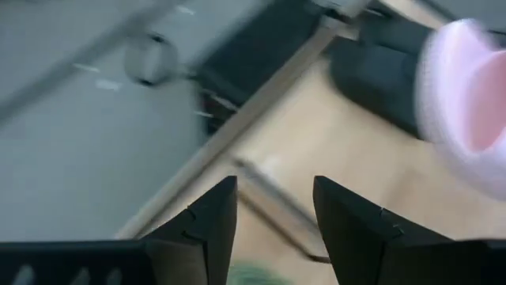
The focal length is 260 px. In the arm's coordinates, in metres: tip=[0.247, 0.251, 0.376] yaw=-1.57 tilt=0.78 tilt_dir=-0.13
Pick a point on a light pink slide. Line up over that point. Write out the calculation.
Light pink slide: pixel (461, 72)
Spot straight below the gripper: (239, 235)
Offset right in the picture ~ 0.141 m
Offset up in the picture ~ 0.094 m
Picture right, in the arm's axes = (cos(yaw), sin(yaw)) = (cos(-1.57), sin(-1.57)) = (0.001, -1.000)
Picture up, in the arm's axes = (-sin(yaw), cos(yaw)) = (1.000, 0.001)
Move = offset right * picture right + offset up * picture up = 0.141 * (0.001, -1.000) + 0.094 * (1.000, 0.001) = (0.094, -0.141) m
Goal = tip + move = (0.247, 0.251) + (0.094, -0.141) = (0.341, 0.110) m
Distance to move = sqrt(0.094**2 + (-0.141)**2) = 0.169 m
Lined up to begin with (within 0.02 m)? 0.169 >= 0.02, so no
